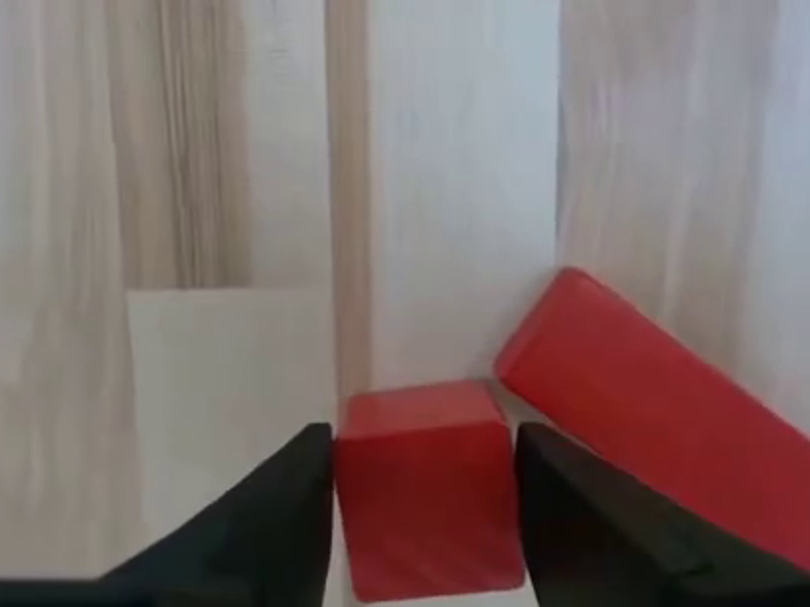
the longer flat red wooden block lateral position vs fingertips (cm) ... 4.9 right
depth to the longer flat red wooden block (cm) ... 11.1
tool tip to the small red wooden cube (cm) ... 1.0
